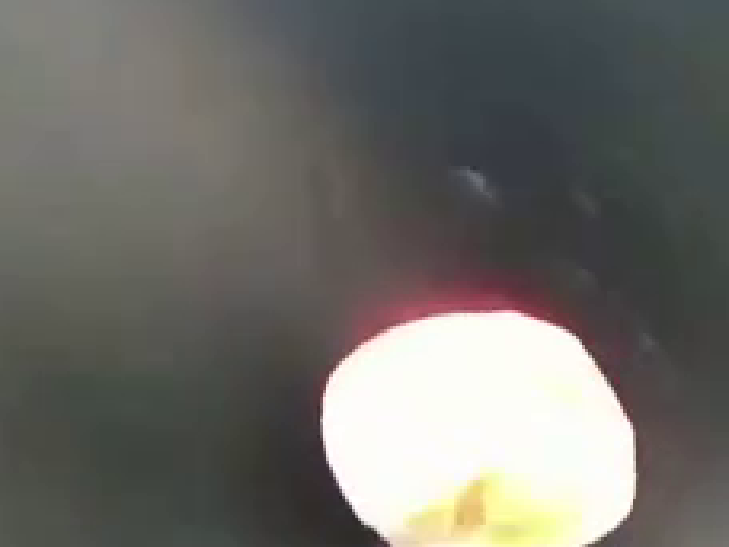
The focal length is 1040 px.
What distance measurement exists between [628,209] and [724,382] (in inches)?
0.83

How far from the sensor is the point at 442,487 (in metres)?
0.099

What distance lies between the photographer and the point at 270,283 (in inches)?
4.32

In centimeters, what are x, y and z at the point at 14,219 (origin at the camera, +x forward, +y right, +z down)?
(11.1, -3.7, -0.5)

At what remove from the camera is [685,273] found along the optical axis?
10.7 centimetres

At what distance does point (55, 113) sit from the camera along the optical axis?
0.358 feet

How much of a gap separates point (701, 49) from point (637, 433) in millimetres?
40

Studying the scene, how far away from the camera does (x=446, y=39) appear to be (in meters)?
0.106

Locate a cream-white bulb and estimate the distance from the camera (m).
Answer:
(478, 436), 0.100 m

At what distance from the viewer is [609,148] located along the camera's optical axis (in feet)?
0.347

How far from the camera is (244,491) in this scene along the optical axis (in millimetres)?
113

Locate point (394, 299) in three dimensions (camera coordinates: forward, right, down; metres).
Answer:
(0.109, 0.003, 0.003)

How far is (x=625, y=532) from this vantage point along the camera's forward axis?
111mm

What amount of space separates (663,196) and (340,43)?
0.036 m

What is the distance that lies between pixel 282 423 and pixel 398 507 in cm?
1.9
